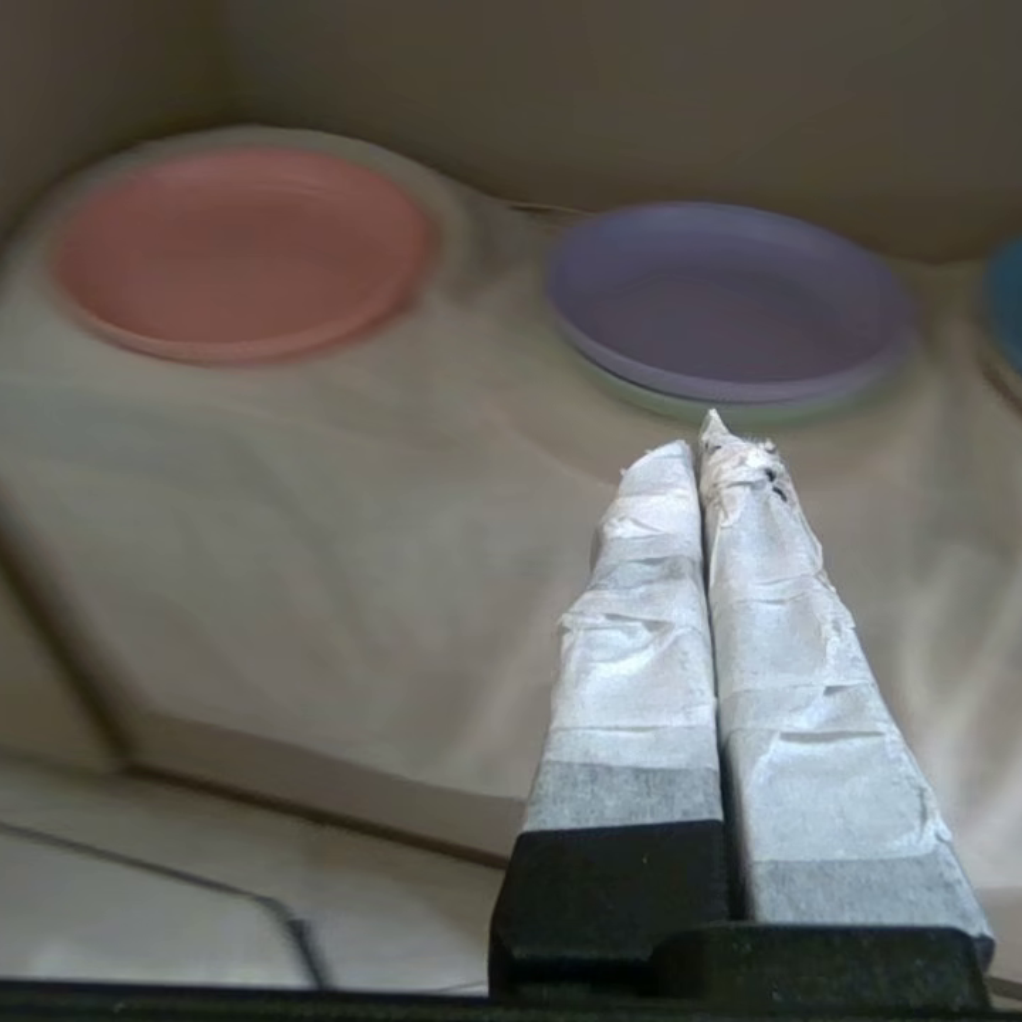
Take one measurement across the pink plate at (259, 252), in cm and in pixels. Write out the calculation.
Actual size ≈ 20.4 cm
Endpoints: (51, 252), (440, 252)
Apparent size = 440 - 51 = 389 px
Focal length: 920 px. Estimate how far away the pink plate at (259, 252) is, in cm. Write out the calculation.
Distance = focal length × actual size / apparent size = 920 × 20.4 / 389 = 48.2 cm
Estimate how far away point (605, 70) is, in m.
0.619
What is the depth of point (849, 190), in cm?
64.1
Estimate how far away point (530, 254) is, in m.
0.546
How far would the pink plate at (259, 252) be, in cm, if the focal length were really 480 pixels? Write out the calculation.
Distance = focal length × actual size / apparent size = 480 × 20.4 / 389 = 25.2 cm
